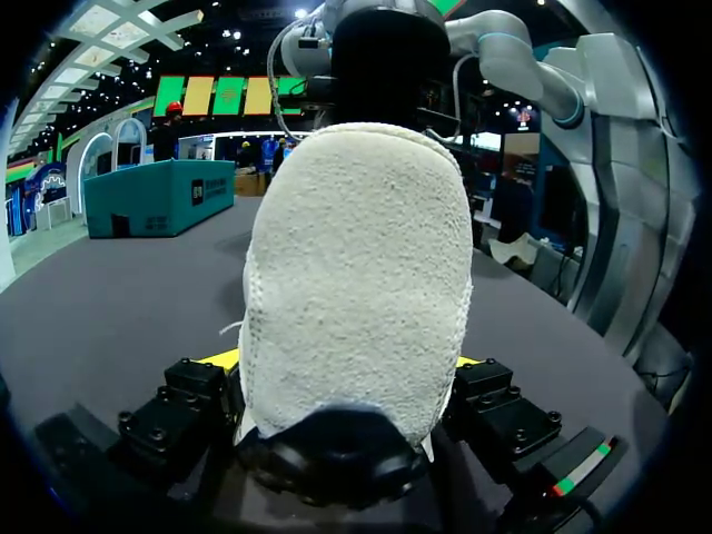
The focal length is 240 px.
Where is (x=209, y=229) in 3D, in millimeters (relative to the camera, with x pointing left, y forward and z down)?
(269, 398, -71)

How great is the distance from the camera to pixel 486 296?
0.830 ft

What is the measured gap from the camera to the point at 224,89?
3633 millimetres

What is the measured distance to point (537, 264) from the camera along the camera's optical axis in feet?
2.935

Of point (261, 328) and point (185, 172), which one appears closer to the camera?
point (261, 328)

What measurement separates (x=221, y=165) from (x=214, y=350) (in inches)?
21.95

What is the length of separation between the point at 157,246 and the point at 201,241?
8.5cm

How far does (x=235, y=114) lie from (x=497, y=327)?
5.770 m

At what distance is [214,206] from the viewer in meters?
0.513

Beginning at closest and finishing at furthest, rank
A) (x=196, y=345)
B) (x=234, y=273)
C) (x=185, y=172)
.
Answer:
(x=196, y=345) → (x=234, y=273) → (x=185, y=172)

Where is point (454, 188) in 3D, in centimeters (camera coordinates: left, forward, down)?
(-3.0, 5.9, -2.2)

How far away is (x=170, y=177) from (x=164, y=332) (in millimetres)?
310

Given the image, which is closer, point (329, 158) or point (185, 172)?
point (329, 158)

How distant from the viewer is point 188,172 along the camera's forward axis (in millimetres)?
354

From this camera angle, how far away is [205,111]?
3741mm

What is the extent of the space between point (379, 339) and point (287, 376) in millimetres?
24

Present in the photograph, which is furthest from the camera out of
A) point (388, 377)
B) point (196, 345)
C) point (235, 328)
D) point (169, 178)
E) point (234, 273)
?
point (169, 178)

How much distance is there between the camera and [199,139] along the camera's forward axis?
3.957 metres

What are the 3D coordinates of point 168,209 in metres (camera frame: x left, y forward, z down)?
(0.320, 0.321, -0.101)

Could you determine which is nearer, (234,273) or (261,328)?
(261,328)

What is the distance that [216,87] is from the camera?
3544 millimetres

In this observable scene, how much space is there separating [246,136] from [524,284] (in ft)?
17.151

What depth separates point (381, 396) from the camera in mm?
51
